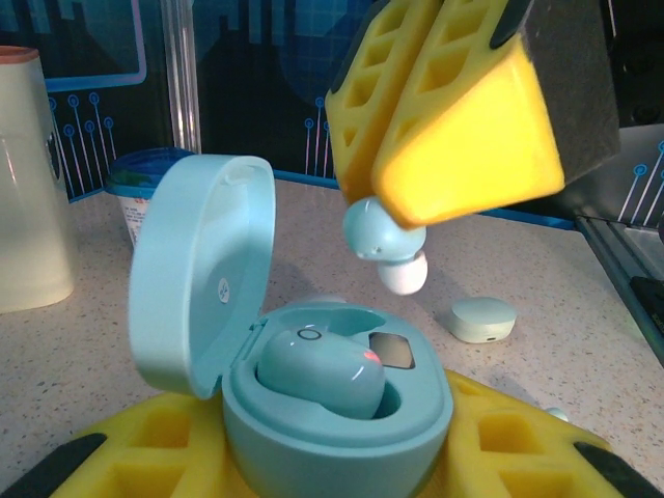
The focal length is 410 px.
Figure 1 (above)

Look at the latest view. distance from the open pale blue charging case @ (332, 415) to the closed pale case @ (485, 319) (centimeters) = 31.7
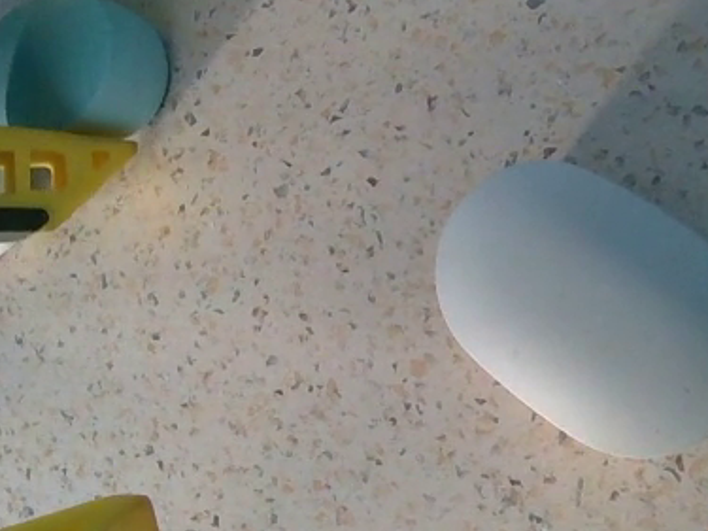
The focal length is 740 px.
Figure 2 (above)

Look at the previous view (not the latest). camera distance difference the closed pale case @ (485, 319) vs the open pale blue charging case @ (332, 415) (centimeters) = 28.7
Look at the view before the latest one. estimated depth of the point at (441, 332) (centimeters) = 36.2
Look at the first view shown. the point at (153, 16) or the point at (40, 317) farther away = point at (153, 16)
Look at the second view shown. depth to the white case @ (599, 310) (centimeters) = 11.9
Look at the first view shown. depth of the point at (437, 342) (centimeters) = 35.0
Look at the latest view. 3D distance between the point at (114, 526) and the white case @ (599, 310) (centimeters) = 7.8
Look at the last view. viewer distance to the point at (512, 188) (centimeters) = 13.0
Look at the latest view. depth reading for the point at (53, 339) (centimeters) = 24.0
